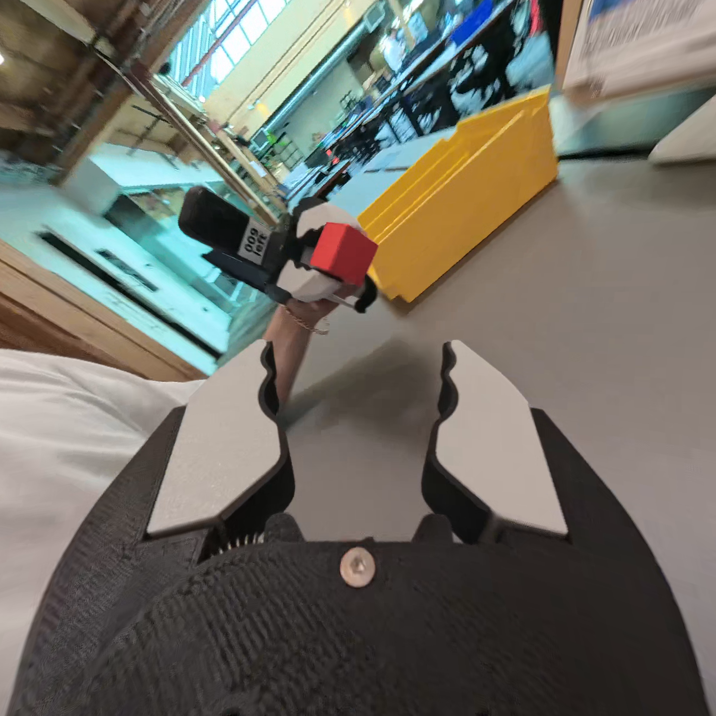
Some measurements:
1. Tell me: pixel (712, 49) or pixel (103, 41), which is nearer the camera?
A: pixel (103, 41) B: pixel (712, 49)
B
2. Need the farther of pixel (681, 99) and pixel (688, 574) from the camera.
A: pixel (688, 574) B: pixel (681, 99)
B
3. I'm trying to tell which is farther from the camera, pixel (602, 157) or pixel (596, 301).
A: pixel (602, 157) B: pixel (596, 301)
A
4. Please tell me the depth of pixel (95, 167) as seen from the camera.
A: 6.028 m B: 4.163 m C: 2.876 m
B
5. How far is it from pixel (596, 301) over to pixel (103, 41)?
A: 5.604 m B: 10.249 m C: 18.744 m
A
